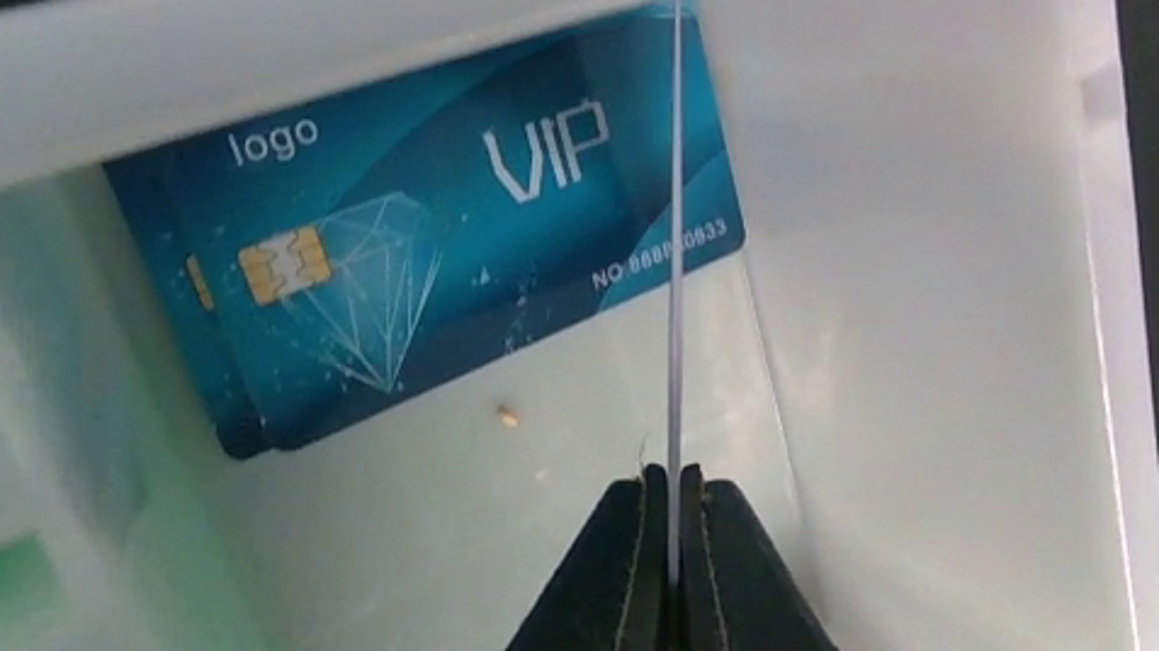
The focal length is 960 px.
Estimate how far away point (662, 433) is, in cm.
17.9
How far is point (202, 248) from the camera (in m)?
0.129
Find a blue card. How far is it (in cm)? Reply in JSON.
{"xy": [409, 227], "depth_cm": 14.3}
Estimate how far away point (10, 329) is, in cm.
6.3
